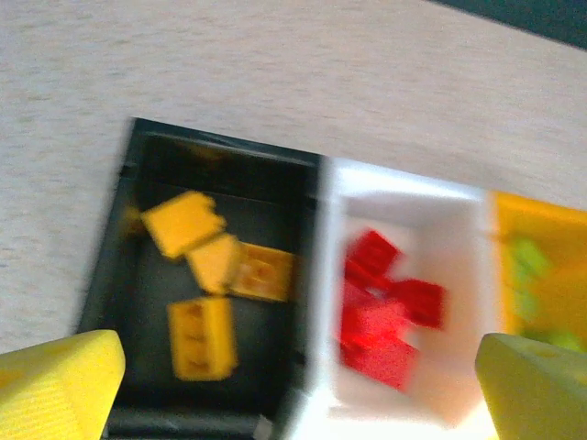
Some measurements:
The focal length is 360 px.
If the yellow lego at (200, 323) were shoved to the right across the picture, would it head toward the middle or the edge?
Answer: the middle
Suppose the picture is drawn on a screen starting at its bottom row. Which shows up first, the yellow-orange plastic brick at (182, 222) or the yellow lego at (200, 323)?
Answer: the yellow lego
